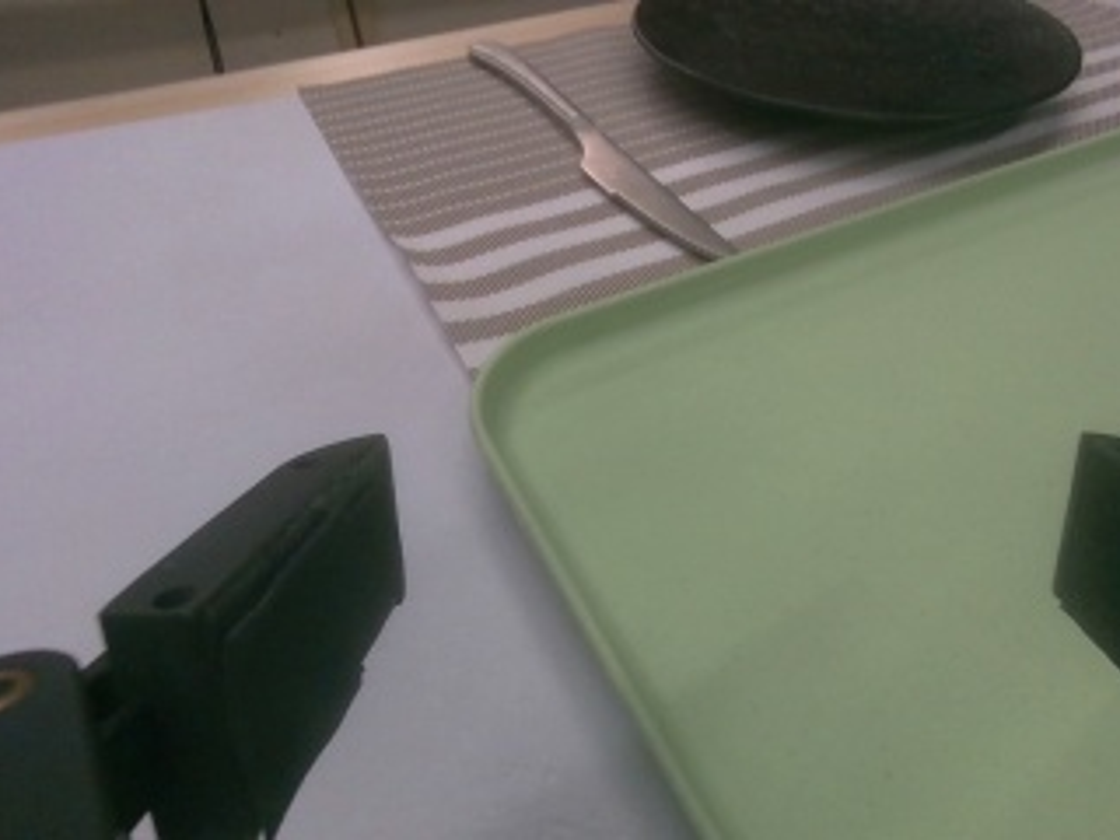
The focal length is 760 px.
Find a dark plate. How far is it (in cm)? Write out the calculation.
Location: (852, 61)
Endpoints: (659, 61), (1079, 61)
Span in the image = 1079 - 659 = 420 px
Real span ≈ 19.1 cm
Depth = focal length * real span / span in the image = 760 * 19.1 / 420 = 34.6 cm
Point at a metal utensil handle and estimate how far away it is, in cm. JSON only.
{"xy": [491, 54], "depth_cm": 37.4}
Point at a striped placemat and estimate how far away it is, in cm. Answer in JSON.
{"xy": [523, 246], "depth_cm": 26.6}
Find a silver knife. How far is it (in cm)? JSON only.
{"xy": [610, 166], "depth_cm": 30.2}
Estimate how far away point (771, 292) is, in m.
0.244
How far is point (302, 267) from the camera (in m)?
0.254
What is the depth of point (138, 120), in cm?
32.7
